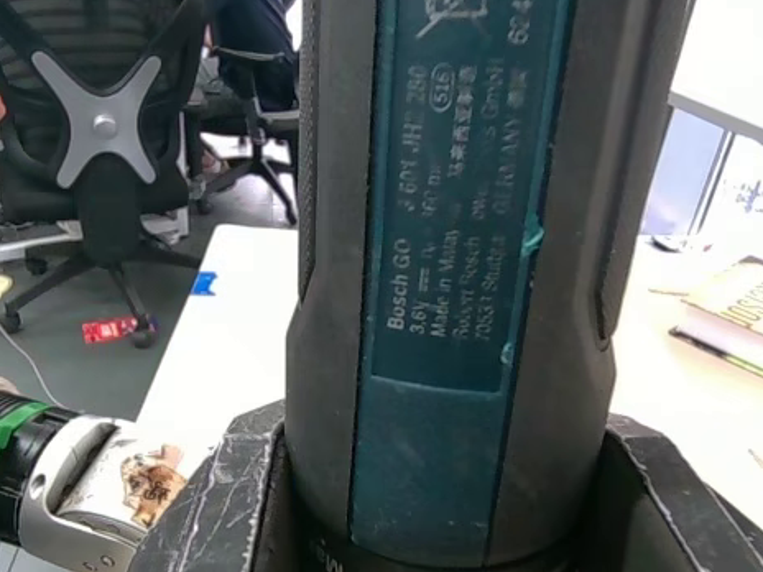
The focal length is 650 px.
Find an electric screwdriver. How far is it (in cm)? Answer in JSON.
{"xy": [485, 91], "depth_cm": 5.5}
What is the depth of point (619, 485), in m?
0.07
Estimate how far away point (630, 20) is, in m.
0.06
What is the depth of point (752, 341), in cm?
49.8
